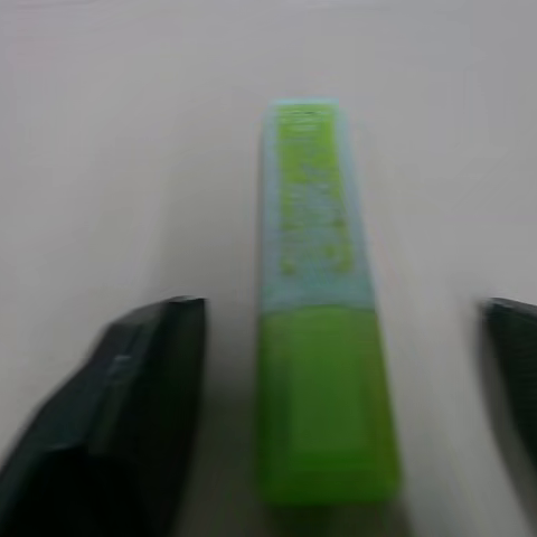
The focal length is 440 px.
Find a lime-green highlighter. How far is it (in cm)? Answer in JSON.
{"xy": [327, 433], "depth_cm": 7.0}
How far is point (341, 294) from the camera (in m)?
0.09
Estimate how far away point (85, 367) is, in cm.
6.4
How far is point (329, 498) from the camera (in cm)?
7.1
